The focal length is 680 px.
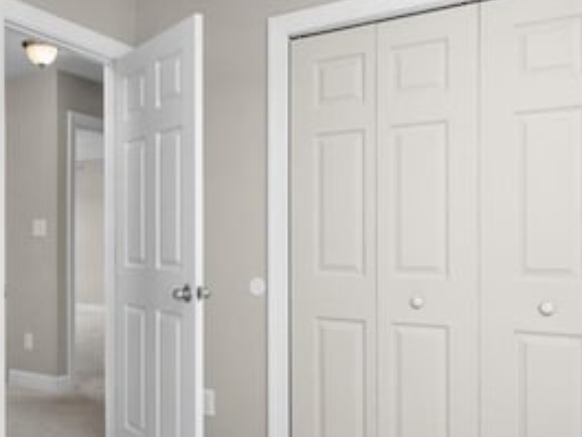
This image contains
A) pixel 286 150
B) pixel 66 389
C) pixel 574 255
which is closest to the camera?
pixel 574 255

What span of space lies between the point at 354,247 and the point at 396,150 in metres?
0.43

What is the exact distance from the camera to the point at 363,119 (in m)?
2.95

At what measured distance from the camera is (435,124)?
9.27 ft

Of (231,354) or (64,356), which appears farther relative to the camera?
(64,356)

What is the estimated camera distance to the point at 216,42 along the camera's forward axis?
3.28 meters

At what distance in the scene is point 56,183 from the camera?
4.99m

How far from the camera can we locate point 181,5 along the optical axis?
3.37m

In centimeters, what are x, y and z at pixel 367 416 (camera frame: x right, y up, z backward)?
(30, -83, -293)

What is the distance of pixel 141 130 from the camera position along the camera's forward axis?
312 centimetres

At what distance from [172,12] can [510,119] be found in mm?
1683

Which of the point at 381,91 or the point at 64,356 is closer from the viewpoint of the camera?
the point at 381,91

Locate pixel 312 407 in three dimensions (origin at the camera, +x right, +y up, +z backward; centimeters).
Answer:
(8, -83, -304)

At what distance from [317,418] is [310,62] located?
5.10 ft

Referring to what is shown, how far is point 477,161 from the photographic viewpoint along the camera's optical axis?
275 cm

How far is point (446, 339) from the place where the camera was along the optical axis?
9.16 feet

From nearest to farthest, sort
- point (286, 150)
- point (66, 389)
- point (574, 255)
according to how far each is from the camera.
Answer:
point (574, 255), point (286, 150), point (66, 389)

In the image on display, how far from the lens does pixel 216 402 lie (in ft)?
10.6

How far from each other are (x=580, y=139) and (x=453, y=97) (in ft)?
1.52

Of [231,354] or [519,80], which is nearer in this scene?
[519,80]

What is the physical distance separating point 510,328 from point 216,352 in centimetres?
129

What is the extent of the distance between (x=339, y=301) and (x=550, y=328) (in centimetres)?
79

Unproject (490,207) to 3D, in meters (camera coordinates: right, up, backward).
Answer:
(0.72, 0.04, -2.73)
